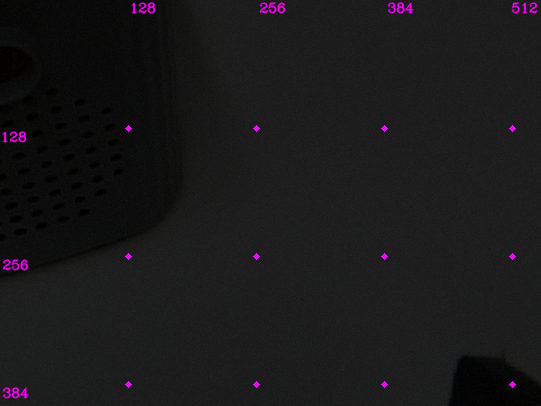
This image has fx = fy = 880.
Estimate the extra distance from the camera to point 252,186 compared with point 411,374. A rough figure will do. Approx. 68mm
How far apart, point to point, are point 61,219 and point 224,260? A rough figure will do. Approx. 85mm
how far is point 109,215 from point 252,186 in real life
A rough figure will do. Approx. 86mm
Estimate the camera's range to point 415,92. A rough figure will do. Approx. 514mm
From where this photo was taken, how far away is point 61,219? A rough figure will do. Approx. 405mm
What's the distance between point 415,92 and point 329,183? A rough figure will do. Approx. 84mm
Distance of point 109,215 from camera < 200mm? Nope
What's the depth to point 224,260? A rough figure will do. Approx. 440mm
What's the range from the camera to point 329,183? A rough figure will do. Approx. 472mm
